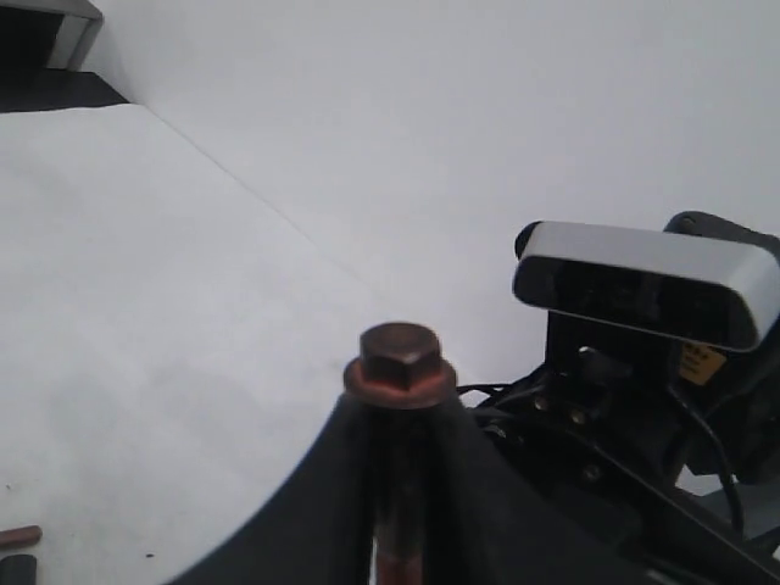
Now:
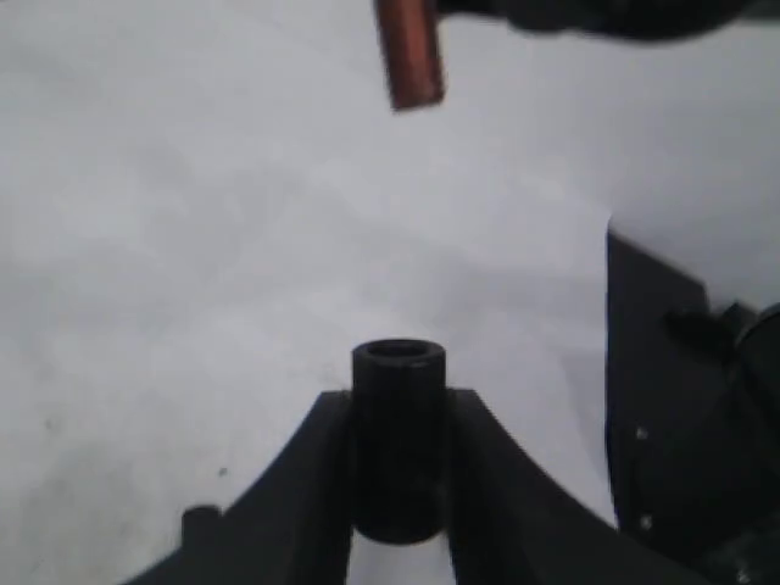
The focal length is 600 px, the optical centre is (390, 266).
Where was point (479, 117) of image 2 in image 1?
[413, 275]
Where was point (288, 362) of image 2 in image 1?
[221, 462]
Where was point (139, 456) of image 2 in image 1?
[84, 525]
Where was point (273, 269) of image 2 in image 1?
[221, 375]
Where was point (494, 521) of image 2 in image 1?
on the gripper
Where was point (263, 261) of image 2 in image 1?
[213, 365]
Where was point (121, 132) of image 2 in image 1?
[110, 227]
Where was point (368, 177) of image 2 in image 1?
[312, 306]
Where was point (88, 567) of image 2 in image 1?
out of view
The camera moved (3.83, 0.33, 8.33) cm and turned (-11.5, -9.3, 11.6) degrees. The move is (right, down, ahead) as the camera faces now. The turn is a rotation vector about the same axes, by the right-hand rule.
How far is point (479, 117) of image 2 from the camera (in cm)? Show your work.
In image 1: (413, 275)
Lens distortion: small
With the camera's turn undone = (413, 275) rotated by (11.5, 9.3, -11.6) degrees = (502, 138)
Parallax in x = 502 - 479 = 23 px
Pixels from centre = 502 - 390 = 112 px
Depth = (focal length · move right - pixels from centre · move ahead) / parallax = (600 · 3.83 - 112 · 8.33) / 23 = (2298 - 932.96) / 23 = 1365.04 / 23 = 59.3 cm
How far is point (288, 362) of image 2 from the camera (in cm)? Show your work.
In image 1: (221, 462)
Lens distortion: small
With the camera's turn undone = (221, 462) rotated by (11.5, 9.3, -11.6) degrees = (355, 350)
Parallax in x = 355 - 288 = 67 px
Pixels from centre = 355 - 390 = -35 px
Depth = (focal length · move right - pixels from centre · move ahead) / parallax = (600 · 3.83 - (-35) · 8.33) / 67 = (2298 - (-291.55)) / 67 = 2589.55 / 67 = 38.7 cm
